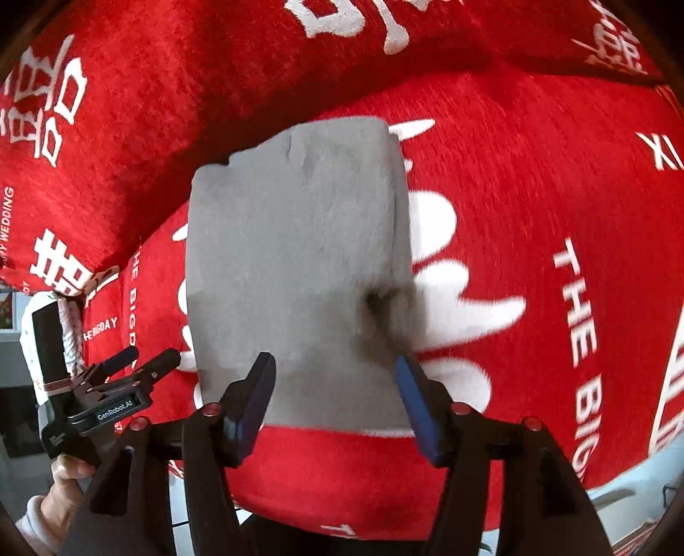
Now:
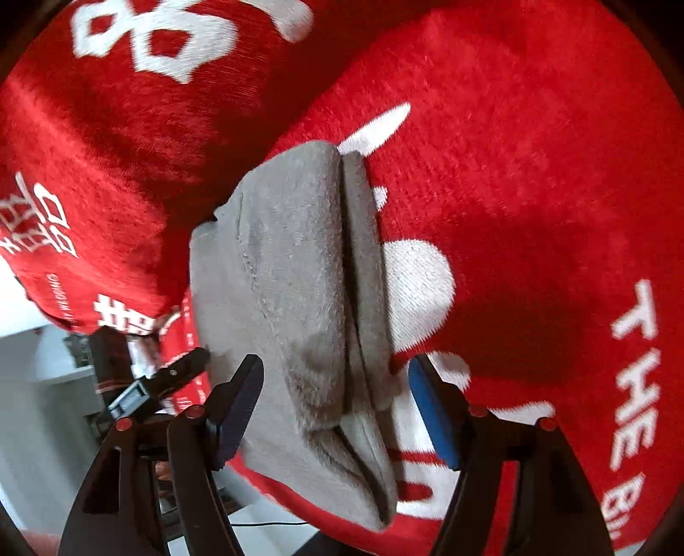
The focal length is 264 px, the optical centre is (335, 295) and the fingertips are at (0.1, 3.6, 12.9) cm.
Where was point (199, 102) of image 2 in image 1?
[305, 54]
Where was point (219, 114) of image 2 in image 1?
[309, 71]
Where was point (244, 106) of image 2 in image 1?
[328, 75]
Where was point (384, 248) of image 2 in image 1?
[409, 195]
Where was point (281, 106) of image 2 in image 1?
[346, 88]
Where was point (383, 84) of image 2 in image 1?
[417, 104]
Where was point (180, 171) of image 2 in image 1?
[243, 99]
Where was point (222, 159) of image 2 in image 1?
[280, 107]
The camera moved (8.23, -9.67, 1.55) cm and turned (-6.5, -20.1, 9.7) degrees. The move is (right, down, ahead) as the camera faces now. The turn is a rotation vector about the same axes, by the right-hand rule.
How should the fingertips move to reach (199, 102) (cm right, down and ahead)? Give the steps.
Match in image 1: (305, 54)
Lens distortion: too large to triangulate
Depth ≈ 12.6 cm
Right of the camera ≈ -9.4 cm
Down from the camera ≈ -13.4 cm
Offset = (right, down, depth) − fingertips = (-9.4, -13.4, 12.6) − (0.1, 3.6, 12.9) = (-9.5, -17.0, -0.3) cm
Between the fingers? no
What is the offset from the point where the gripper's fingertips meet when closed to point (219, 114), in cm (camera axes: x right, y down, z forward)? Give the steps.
Match in image 1: (309, 71)
Lens distortion: noticeable, but triangulation still works here
With the camera's turn undone = (309, 71) rotated by (6.5, 20.1, -9.7) degrees = (360, 14)
Disparity in x = 360 − 219 = 141 px
Pixels from centre = 360 − 335 = 25 px
Depth = (focal length × move right − pixels from centre × move ahead) / disparity = (264 × 8.23 − 25 × 1.55) / 141 = (2172.72 − 38.75) / 141 = 2133.97 / 141 = 15.1 cm
Right of the camera ≈ -8.8 cm
Down from the camera ≈ -13.9 cm
Offset = (right, down, depth) − fingertips = (-8.8, -13.9, 15.1) − (0.1, 3.6, 12.9) = (-8.9, -17.5, 2.2) cm
Between the fingers? no
